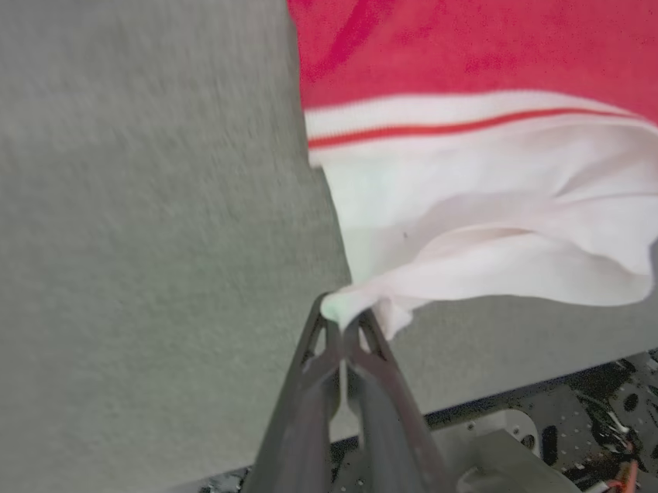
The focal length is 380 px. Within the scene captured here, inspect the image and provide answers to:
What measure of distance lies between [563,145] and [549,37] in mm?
38

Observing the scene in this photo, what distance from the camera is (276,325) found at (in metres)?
0.142

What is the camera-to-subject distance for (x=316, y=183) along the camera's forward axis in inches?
5.13

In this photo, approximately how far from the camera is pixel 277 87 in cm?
12.1

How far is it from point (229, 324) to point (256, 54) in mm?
90

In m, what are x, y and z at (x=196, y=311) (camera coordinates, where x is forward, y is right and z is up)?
(0.135, -0.046, -0.023)

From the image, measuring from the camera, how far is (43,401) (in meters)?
0.132

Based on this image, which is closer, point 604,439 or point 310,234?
point 310,234

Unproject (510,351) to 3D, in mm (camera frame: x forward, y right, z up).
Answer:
(172, 86, -49)

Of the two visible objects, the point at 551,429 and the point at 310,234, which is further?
the point at 551,429

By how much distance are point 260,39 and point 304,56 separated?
0.014m

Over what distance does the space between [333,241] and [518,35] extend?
0.097 metres

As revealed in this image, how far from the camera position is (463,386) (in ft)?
0.565

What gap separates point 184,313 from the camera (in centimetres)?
13.4

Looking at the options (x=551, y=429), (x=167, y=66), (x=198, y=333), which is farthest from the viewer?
(x=551, y=429)

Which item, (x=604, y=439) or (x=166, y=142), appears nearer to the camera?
(x=166, y=142)

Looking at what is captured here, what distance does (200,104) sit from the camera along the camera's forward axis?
119 millimetres

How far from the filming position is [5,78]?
0.109 m

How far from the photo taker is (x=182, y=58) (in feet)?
0.378

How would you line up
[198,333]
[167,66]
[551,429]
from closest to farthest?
[167,66] < [198,333] < [551,429]

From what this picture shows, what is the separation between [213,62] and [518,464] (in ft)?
1.340

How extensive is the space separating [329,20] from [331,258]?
0.076 metres

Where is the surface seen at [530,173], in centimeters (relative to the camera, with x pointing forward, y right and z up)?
(14.1, 7.7, 2.8)
